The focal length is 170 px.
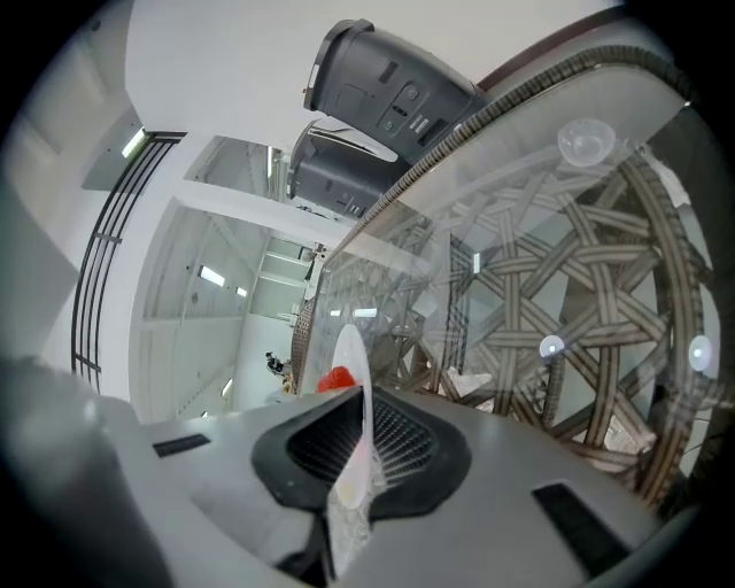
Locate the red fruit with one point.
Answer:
(334, 380)

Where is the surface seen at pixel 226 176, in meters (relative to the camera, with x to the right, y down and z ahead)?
(-2.409, -2.093, 2.115)

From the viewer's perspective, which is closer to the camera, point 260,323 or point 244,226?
point 244,226

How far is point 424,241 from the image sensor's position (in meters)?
0.138

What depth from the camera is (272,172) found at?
3513 mm

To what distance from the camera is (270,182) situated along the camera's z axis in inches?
146.25

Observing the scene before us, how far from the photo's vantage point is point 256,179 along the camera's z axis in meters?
3.237

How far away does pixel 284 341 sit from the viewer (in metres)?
4.543

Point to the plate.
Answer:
[348, 358]

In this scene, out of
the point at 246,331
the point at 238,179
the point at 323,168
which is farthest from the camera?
the point at 246,331

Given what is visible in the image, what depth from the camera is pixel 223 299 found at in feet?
10.679

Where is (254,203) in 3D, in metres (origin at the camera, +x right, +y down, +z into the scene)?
(-1.114, -0.932, 1.409)

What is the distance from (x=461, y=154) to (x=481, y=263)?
93 millimetres

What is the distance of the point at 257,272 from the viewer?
438.6cm

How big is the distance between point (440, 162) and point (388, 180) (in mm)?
1344

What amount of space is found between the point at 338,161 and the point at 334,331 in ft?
4.282

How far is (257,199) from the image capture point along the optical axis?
4.660 ft

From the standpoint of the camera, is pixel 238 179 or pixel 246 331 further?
pixel 246 331

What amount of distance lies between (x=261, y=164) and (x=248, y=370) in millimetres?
5281
